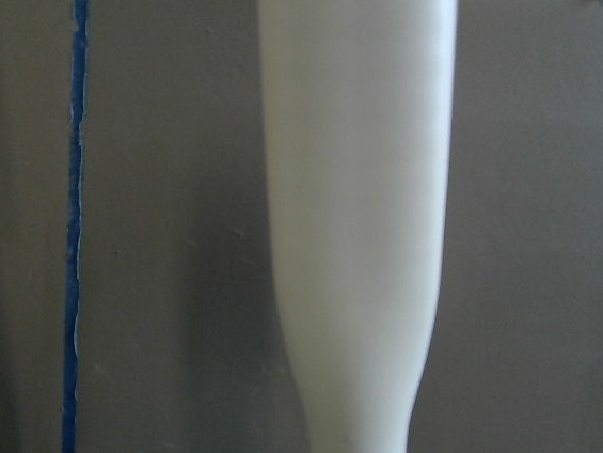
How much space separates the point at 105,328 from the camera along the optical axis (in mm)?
337

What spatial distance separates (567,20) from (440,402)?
25.7 cm

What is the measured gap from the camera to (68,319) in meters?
0.337

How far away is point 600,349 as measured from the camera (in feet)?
1.072

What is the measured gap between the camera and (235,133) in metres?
0.316

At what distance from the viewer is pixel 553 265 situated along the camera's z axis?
320mm

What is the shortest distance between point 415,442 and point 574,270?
0.158 meters

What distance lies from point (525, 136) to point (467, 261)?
87mm

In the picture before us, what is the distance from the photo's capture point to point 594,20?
0.976 feet

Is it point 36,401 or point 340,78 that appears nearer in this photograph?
point 340,78

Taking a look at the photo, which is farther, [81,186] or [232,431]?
[232,431]

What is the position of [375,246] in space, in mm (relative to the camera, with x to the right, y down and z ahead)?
(17, 5, 115)

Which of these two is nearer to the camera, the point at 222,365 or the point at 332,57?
the point at 332,57

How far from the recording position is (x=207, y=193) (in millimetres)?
322

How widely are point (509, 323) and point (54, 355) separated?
1.013 ft

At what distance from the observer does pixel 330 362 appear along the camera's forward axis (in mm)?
118

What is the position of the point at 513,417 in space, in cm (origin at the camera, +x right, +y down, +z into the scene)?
(14.5, 13.0, 33.6)

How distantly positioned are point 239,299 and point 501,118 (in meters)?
0.205

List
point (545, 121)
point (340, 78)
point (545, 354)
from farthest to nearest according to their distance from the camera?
point (545, 354) > point (545, 121) > point (340, 78)

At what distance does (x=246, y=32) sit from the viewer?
307 millimetres

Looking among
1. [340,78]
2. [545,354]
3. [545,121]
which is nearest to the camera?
[340,78]

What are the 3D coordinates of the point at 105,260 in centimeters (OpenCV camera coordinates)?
(-13.1, 2.2, 33.1)

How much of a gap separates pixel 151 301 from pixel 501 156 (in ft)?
0.813
